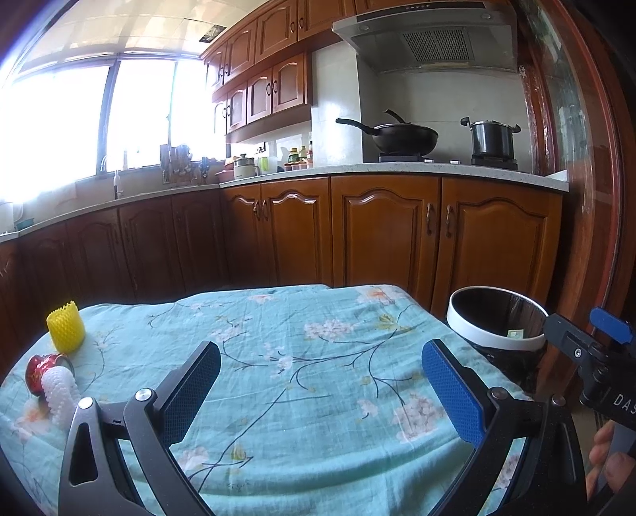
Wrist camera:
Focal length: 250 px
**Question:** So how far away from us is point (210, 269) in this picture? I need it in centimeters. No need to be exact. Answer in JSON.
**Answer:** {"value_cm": 152}

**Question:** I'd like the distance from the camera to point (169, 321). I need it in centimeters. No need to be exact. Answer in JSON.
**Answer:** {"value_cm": 39}

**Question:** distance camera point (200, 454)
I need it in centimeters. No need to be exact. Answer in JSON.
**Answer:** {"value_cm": 16}

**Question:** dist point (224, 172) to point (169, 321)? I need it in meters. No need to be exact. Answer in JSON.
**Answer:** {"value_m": 1.70}

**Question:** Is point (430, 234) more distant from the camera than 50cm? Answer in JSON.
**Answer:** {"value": true}

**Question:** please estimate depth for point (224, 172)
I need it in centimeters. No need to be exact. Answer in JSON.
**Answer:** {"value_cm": 175}

